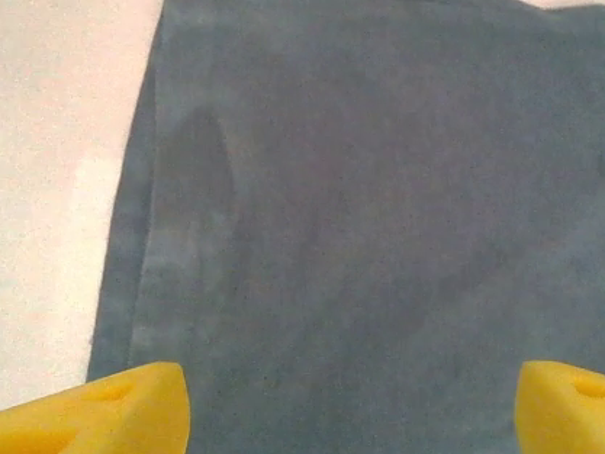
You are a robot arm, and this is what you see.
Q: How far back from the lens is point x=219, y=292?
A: 8.9 inches
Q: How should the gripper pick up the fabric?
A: Pinch it gently at an edge or fold and lift slowly so it doesn't slip or bunch up.
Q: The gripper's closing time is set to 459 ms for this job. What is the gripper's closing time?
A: The gripper's closing time is set to 459 ms.
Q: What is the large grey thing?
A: It is a piece of cloth with a few soft folds and creases.
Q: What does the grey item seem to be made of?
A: Fabric
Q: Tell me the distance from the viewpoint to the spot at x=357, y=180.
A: 9.2 inches
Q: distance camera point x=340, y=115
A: 9.4 inches
